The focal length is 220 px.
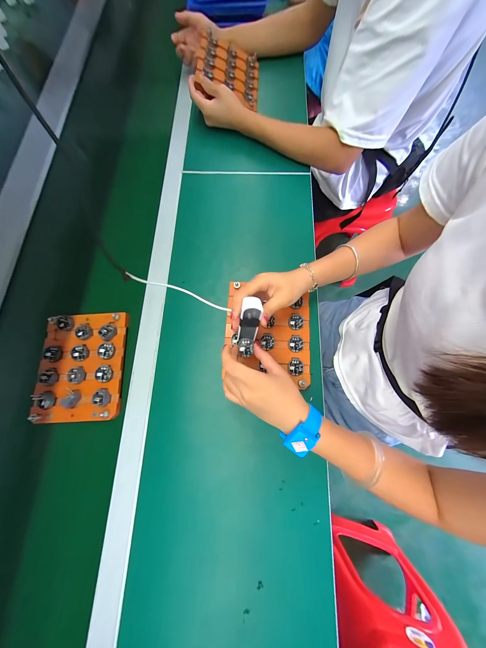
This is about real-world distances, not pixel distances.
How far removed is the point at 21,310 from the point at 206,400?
115.8 cm

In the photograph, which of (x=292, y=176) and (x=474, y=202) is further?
(x=292, y=176)

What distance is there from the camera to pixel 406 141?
21.16 inches

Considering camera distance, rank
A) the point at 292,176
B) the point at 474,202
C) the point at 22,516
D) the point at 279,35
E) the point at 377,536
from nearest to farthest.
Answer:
the point at 474,202, the point at 292,176, the point at 279,35, the point at 377,536, the point at 22,516

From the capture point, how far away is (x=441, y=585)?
2.715 feet

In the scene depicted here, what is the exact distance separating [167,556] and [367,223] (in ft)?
3.41

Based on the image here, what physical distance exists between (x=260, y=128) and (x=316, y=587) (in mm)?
832

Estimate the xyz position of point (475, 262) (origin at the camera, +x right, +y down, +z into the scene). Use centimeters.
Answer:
(20.0, -5.3, 18.7)

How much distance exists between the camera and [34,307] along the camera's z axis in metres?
1.04

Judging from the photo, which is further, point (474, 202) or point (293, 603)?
point (293, 603)

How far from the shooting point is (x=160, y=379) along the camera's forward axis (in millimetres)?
383

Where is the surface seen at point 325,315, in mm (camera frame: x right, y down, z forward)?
(200, -21, 526)

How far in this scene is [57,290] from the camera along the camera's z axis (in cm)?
106.2

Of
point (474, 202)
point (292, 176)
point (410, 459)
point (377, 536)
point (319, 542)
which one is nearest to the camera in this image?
point (474, 202)

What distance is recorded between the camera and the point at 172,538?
33.6 cm

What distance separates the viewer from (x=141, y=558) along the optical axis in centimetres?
32.5

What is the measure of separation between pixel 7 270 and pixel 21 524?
1072 millimetres

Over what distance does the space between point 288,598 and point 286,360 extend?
0.33 meters

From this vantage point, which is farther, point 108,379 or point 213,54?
point 213,54

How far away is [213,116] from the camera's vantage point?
50.3 centimetres

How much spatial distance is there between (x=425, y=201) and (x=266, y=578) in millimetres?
546

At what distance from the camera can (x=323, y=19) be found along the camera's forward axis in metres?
0.54

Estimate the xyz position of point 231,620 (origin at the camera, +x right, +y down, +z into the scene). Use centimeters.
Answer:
(-1.6, 40.9, 30.0)
